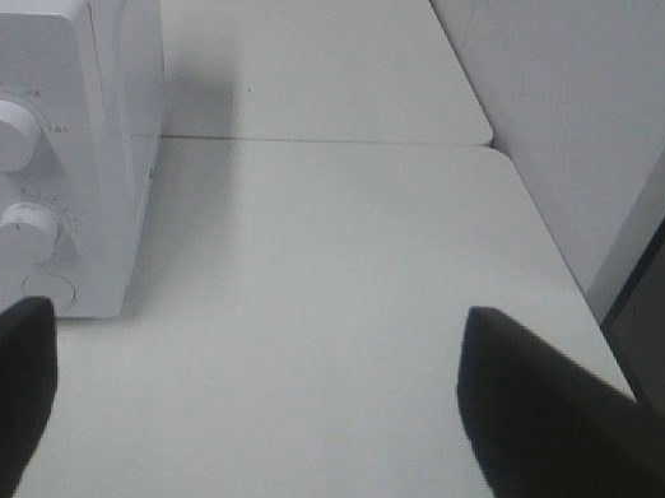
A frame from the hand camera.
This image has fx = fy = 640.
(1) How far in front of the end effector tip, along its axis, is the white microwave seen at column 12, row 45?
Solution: 23.4 centimeters
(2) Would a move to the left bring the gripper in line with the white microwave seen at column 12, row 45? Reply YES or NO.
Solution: YES
